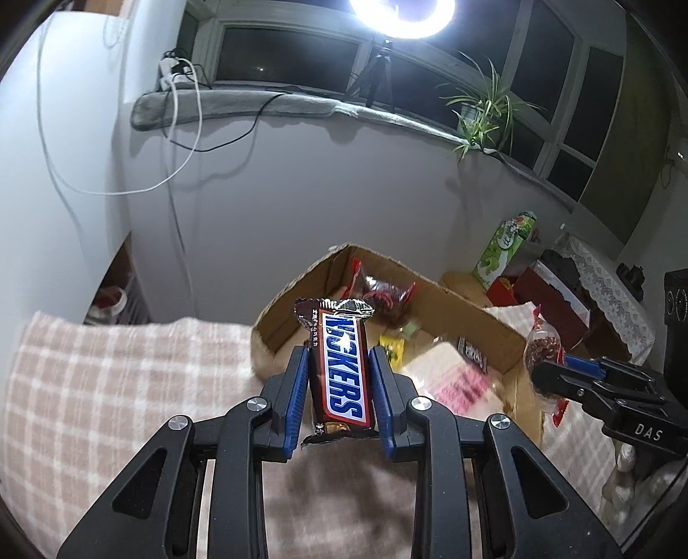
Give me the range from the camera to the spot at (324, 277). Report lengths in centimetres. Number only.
27.9
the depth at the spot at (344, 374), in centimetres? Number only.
10.4
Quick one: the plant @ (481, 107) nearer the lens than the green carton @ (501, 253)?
yes
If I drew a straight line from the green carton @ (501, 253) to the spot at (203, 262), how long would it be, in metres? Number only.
0.935
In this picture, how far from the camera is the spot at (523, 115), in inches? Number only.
46.1
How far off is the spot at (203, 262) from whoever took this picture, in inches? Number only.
24.6
